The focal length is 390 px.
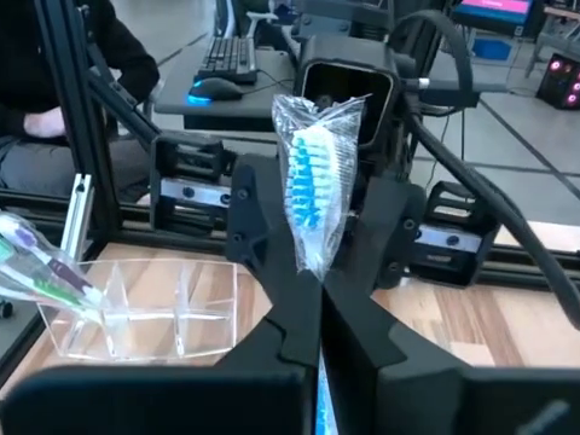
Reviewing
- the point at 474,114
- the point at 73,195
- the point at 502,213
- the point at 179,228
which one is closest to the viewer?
the point at 502,213

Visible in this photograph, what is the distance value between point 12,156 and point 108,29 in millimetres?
449

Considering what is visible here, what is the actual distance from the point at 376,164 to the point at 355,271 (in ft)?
0.219

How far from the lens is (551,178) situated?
2880 mm

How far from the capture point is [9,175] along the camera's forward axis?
101.0cm

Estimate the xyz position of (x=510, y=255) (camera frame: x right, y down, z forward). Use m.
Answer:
(0.322, 0.056, 0.577)

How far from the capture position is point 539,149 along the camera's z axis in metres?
3.312

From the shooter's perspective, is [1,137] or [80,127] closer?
[80,127]

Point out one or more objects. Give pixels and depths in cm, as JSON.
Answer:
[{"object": "blue-bristled toothbrush", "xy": [308, 193], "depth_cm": 10.9}]

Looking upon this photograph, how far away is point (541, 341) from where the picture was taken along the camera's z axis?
46.6 cm

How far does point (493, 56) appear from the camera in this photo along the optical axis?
5080 mm

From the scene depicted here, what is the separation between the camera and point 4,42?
919 mm

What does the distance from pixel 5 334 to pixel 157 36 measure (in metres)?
4.570

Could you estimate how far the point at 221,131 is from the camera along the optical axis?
0.865 m

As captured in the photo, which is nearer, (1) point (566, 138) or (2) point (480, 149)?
(2) point (480, 149)

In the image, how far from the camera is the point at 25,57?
0.949 meters

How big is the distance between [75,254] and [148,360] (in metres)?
0.169

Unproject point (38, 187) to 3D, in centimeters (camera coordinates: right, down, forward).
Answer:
(-63.7, -7.5, 97.1)
